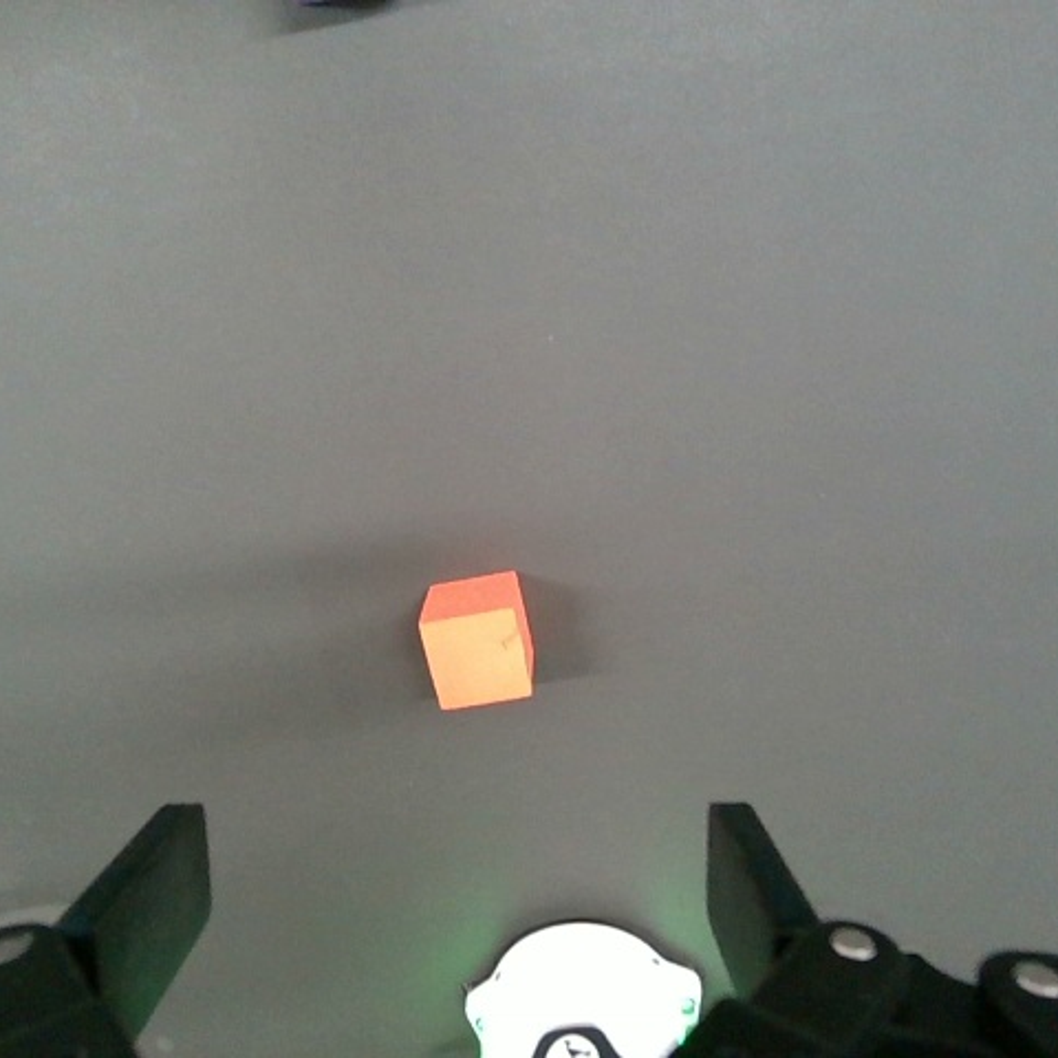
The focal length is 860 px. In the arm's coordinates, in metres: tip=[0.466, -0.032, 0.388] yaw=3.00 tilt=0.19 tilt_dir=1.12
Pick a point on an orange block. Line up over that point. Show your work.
Orange block: pixel (474, 629)
Spot straight below the gripper: (509, 443)
Offset right in the picture ≈ -0.019 m
Offset up in the picture ≈ -0.106 m
Picture right, in the arm's axes = (cos(yaw), sin(yaw)) = (cos(3.00), sin(3.00)) = (-0.990, 0.141)
Picture up, in the arm's axes = (-sin(yaw), cos(yaw)) = (-0.141, -0.990)
Move = offset right · picture right + offset up · picture up = -0.019 · (-0.990, 0.141) + (-0.106) · (-0.141, -0.990) = (0.034, 0.102) m
Target = tip + move = (0.466, -0.032) + (0.034, 0.102) = (0.500, 0.070) m
Length of the move = √(0.034² + 0.102²) = 0.108 m
Already lined up (within 0.02 m)? 0.108 ≥ 0.02, so no
